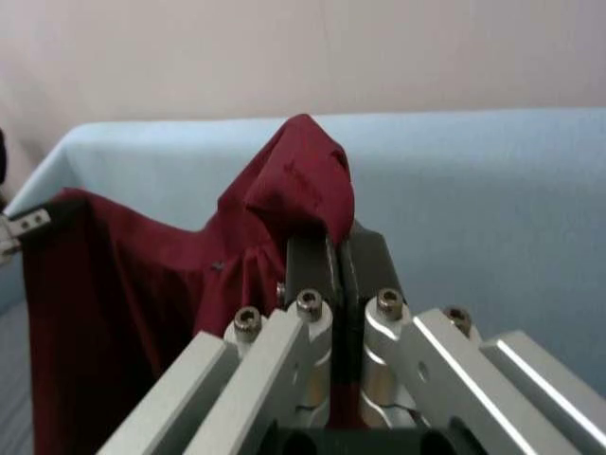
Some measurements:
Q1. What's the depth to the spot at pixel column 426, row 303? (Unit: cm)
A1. 56.1cm

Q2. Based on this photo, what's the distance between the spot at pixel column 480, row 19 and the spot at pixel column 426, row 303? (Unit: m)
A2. 0.360m

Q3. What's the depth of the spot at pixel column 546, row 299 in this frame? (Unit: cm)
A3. 44.1cm

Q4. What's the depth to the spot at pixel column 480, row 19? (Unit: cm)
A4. 46.9cm

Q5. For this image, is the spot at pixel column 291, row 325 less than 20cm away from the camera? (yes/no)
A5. Yes

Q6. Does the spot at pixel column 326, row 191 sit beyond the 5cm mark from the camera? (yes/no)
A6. Yes

